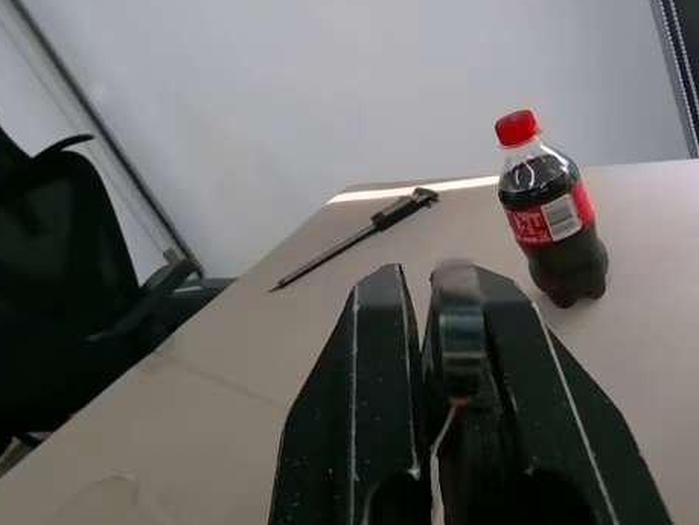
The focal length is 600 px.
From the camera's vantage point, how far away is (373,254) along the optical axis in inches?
26.60

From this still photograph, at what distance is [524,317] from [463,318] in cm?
1.1

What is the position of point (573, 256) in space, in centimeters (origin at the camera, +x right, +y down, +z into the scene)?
(16.0, -0.5, 42.3)

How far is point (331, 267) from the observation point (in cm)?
70.0

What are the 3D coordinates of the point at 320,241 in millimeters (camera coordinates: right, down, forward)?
(-36, -29, 774)

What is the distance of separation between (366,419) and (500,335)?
0.021 m

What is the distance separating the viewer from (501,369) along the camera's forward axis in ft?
0.222

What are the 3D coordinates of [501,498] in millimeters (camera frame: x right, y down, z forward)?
(15, 23, 60)

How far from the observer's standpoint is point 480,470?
62 mm

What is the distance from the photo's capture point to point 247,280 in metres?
0.782

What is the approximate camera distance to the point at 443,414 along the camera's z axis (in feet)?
0.216

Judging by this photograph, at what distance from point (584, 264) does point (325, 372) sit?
39.4cm

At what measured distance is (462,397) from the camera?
65mm

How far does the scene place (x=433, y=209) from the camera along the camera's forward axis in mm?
705

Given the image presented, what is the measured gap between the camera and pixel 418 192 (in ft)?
2.480
